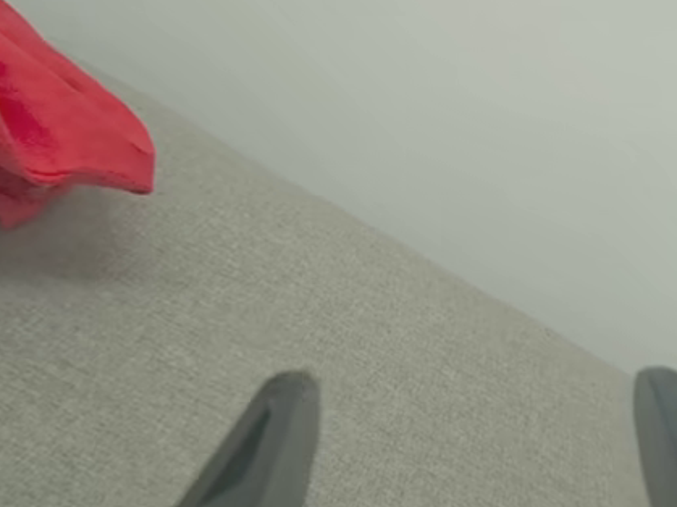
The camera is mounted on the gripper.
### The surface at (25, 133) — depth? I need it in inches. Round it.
I'd say 11 inches.

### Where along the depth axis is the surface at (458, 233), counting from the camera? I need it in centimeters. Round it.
Roughly 67 centimeters.

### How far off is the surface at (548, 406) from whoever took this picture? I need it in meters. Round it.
It's about 0.39 meters away.

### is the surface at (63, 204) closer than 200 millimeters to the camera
No.

